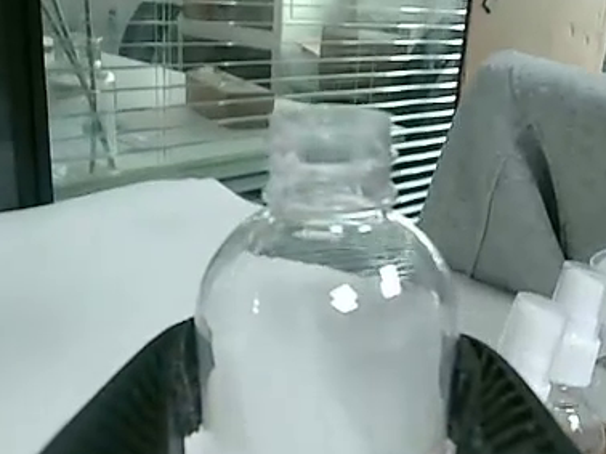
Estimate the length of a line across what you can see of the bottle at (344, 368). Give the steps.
True span ~ 4.4 cm
Opposite edges: (201, 368), (451, 368)
Span in pixels = 451 - 201 = 250 px
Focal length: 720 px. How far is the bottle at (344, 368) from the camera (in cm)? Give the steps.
Depth = focal length * true span / span in pixels = 720 * 4.4 / 250 = 12.7 cm
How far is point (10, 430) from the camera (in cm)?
37.6
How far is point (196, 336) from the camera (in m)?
0.128
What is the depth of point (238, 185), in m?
0.918
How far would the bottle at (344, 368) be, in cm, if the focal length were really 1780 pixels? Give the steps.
Depth = focal length * true span / span in pixels = 1780 * 4.4 / 250 = 31.3 cm
